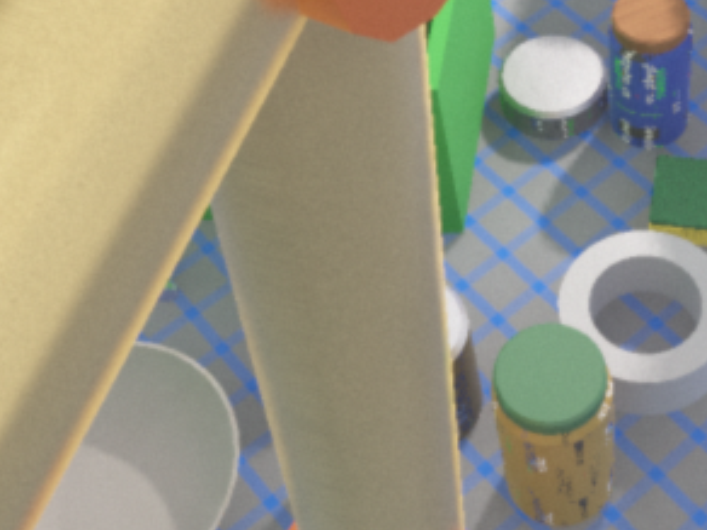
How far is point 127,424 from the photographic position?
94.0 centimetres

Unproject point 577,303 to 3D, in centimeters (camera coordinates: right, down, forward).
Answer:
(15.0, 2.6, 88.1)

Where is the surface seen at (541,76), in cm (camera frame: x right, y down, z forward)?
(14.5, -14.6, 100.6)

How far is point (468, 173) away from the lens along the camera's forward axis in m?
0.99

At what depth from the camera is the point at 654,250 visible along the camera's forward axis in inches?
35.11

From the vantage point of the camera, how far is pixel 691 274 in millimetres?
877

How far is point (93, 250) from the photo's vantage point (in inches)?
10.35

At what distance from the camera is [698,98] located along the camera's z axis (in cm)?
101.3

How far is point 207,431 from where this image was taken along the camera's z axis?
91.0 cm

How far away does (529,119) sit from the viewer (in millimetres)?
998

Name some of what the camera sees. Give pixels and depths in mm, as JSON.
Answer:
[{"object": "jar", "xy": [650, 66], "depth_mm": 908}, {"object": "can", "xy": [553, 88], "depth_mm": 998}]
